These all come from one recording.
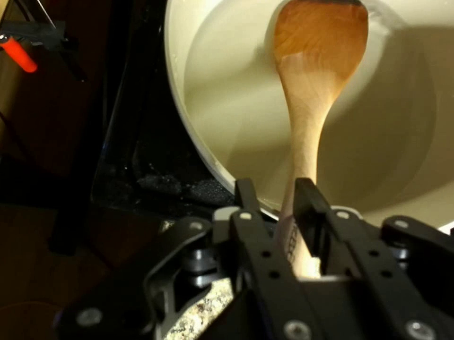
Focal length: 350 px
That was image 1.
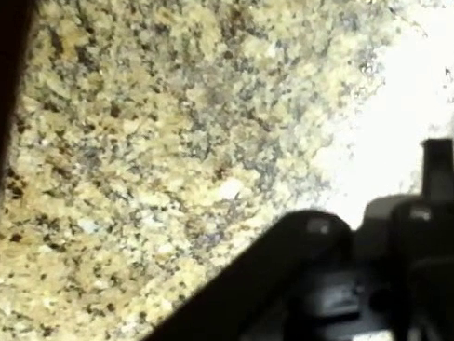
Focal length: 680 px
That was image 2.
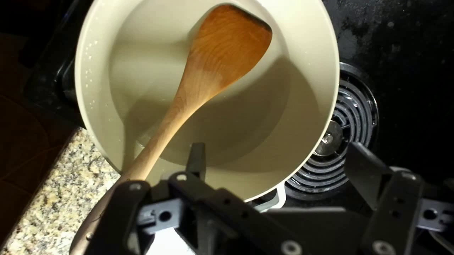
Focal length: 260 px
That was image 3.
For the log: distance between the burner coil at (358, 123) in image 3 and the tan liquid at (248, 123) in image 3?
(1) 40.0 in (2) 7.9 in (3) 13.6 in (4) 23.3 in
2
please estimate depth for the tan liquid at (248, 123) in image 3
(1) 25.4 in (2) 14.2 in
2
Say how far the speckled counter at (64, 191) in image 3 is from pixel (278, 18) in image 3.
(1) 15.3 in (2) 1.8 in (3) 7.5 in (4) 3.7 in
1
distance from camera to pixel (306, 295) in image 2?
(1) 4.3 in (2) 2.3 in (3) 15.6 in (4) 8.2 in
1
